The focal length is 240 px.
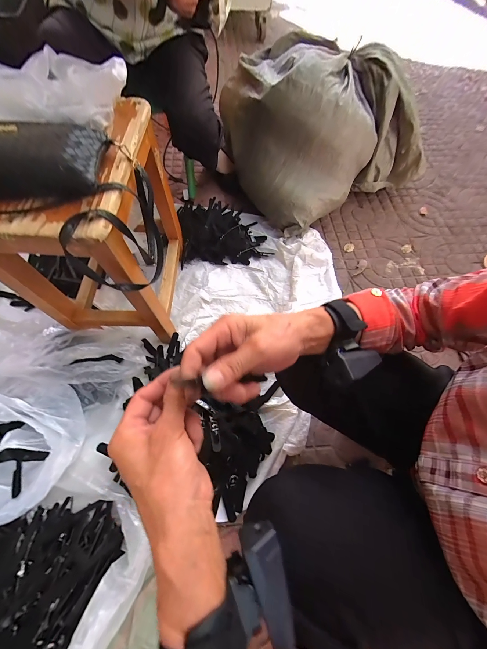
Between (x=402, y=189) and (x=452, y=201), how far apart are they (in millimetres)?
227

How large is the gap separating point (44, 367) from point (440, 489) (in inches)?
25.26

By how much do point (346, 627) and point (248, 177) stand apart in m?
0.924

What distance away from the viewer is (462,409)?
22.7 cm

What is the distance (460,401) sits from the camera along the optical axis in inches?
8.97

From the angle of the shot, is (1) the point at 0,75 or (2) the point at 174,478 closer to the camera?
(2) the point at 174,478

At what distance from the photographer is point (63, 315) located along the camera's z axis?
0.502 metres

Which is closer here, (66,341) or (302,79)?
(66,341)

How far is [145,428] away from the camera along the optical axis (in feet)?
0.652

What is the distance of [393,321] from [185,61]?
2.599ft

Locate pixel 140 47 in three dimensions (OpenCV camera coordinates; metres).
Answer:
(-0.245, -0.656, 0.572)

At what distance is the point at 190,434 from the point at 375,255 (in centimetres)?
85.6

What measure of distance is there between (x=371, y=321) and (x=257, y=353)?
0.506 ft

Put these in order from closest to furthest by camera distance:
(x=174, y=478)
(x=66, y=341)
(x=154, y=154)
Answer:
1. (x=174, y=478)
2. (x=154, y=154)
3. (x=66, y=341)

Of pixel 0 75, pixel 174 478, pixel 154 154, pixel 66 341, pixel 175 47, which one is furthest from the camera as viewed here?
pixel 175 47

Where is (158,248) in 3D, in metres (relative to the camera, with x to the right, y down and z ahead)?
(-0.150, -0.135, 0.429)

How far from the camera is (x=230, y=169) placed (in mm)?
904

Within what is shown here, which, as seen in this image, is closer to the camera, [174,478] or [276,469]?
[174,478]

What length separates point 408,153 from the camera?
35.57 inches

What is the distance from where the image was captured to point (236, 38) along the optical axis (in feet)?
5.511

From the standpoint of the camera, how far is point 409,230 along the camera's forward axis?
88.5cm

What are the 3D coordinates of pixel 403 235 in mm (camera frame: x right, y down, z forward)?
(576, -320, 872)

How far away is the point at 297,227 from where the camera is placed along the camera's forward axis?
775 millimetres
